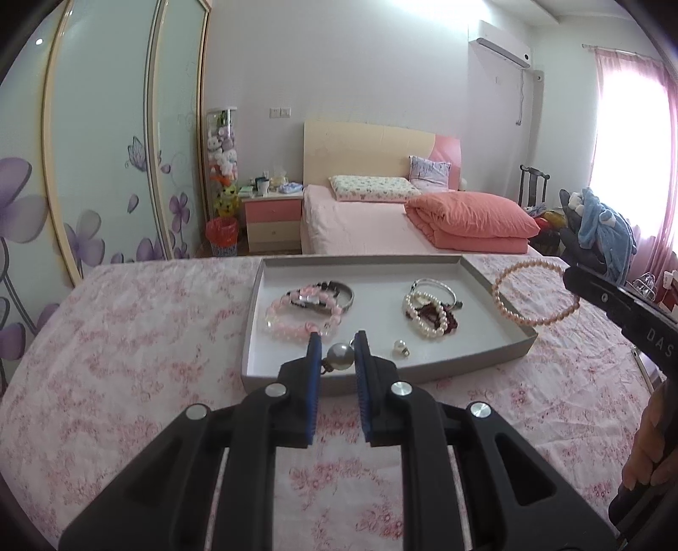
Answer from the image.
**Let me know the depth of the round pearl earring @ <340, 354>.
A. 7.9 inches
B. 4.7 inches**
B.

**How far into the scene is the grey-walled white tray @ <381, 343>, counting from the camera?
A. 11.1 inches
B. 20.7 inches
C. 38.5 inches
D. 71.8 inches**
A.

**Please give distance of the round pearl earring @ <340, 354> from the pink floral cloth @ <126, 339>.
A. 3.9 inches
B. 20.5 inches
C. 11.8 inches
D. 6.8 inches**
C.

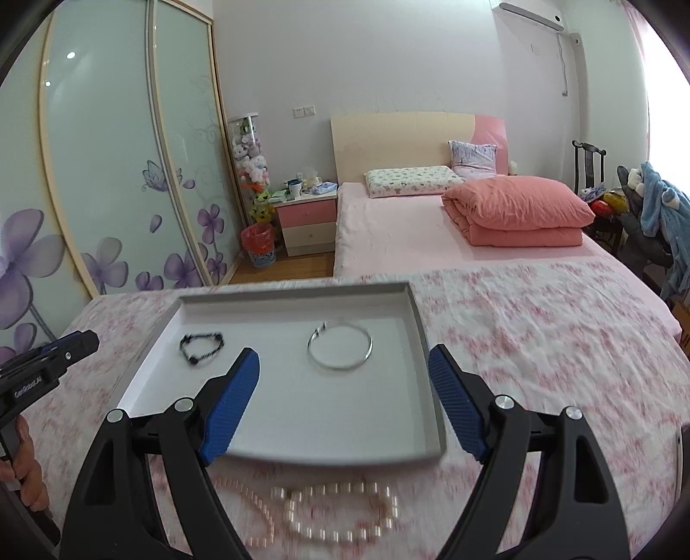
**Let me know the depth of the pink bed @ <409, 232>.
A. 47.6 inches
B. 78.2 inches**
A.

**How far into the scene is point <511, 99>, counting from the camera?
A. 199.5 inches
B. 63.2 inches
C. 112.3 inches**
B.

**Please give distance of the white tray @ <420, 318> from the pink bed @ <409, 232>.
A. 23.7 inches
B. 14.1 inches
C. 40.0 inches**
C.

